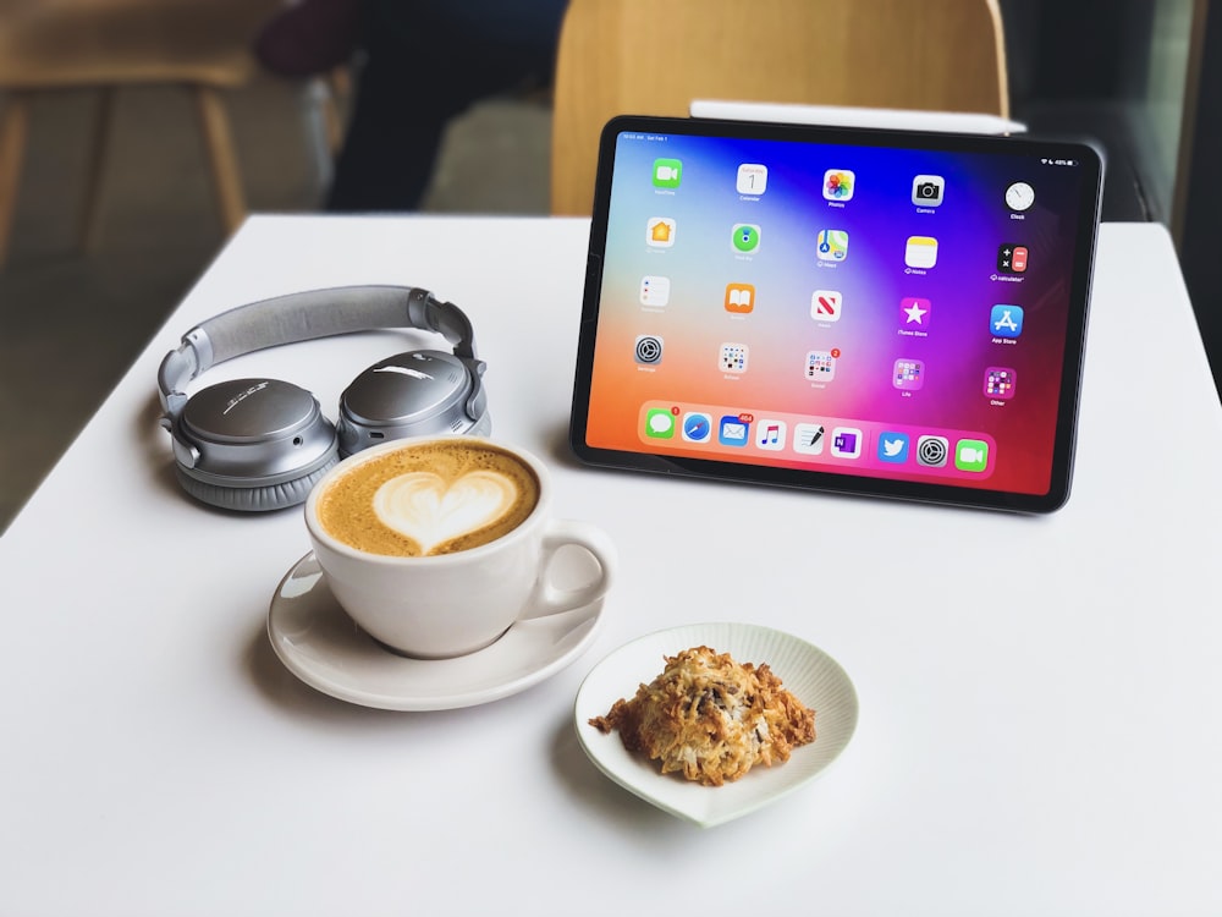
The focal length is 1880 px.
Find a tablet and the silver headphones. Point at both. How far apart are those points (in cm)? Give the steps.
Tablet: pixel (838, 308), depth ≈ 90.2 cm
Silver headphones: pixel (290, 418), depth ≈ 89.5 cm
Gap in the image plane ≈ 26.8 cm
Depth gap = 90.2 - 89.5 = 0.7 cm
Straight-line distance = √(gap in the image plane² + depth gap²) = √(26.8² + 0.7²) = 26.8 cm
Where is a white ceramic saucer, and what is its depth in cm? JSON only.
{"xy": [402, 676], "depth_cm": 76.8}
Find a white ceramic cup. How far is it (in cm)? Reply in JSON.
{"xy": [460, 577], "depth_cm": 73.7}
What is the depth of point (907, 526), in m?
0.877
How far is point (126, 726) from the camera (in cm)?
76.7
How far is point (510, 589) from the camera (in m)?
0.761
